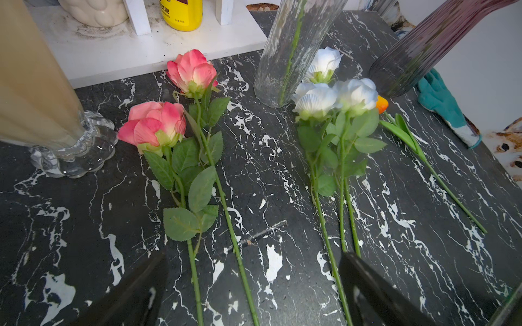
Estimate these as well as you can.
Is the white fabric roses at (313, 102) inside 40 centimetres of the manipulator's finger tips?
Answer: Yes.
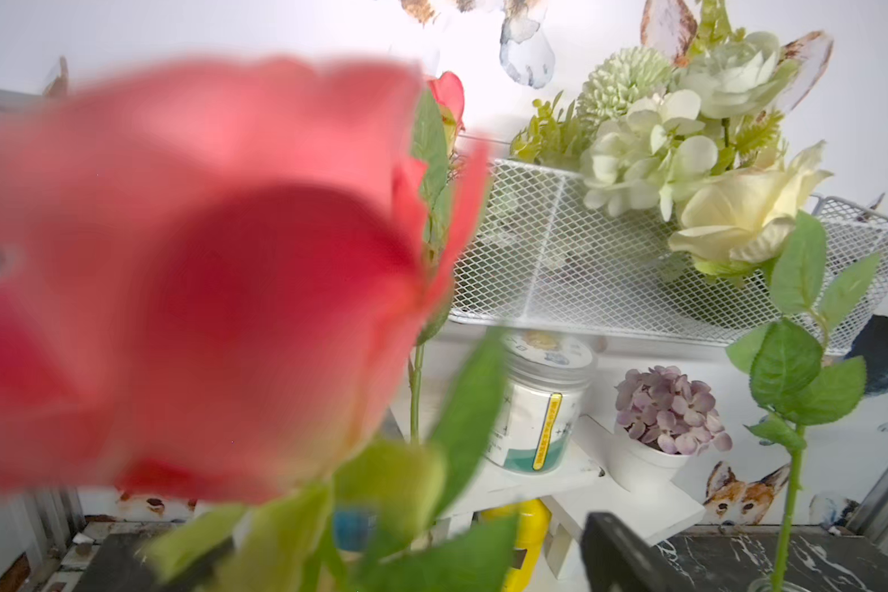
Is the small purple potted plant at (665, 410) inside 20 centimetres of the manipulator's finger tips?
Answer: No.
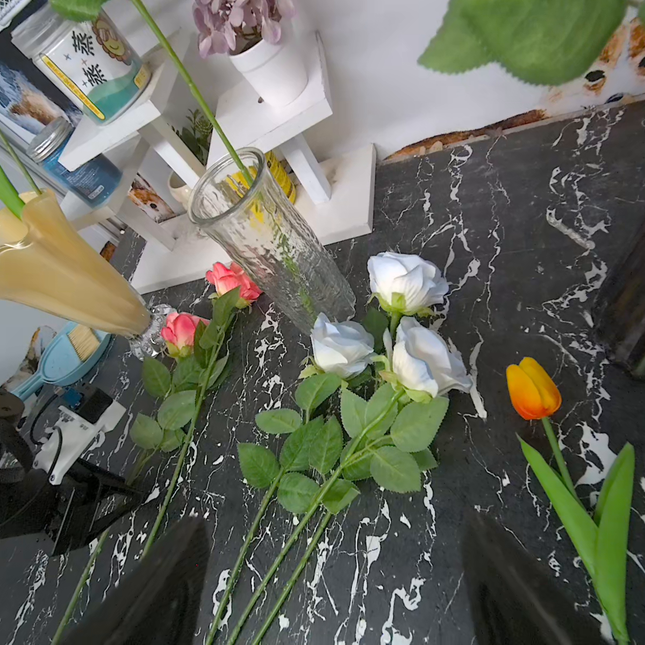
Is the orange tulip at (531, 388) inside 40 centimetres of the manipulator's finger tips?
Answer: Yes.
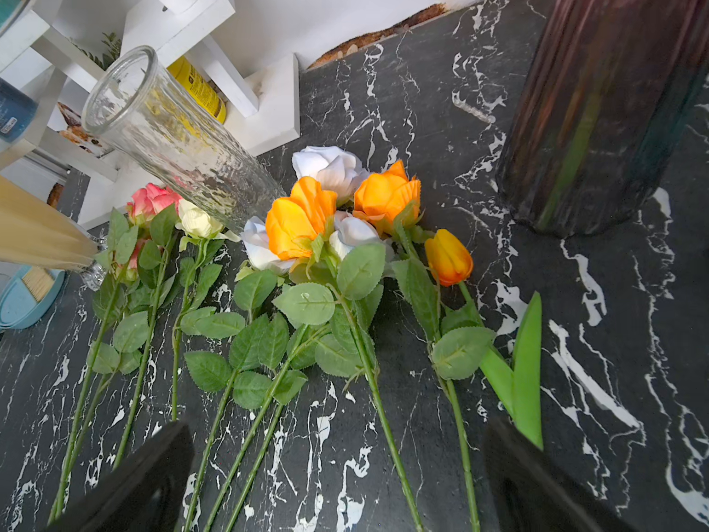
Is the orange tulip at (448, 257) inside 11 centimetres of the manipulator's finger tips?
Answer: No.
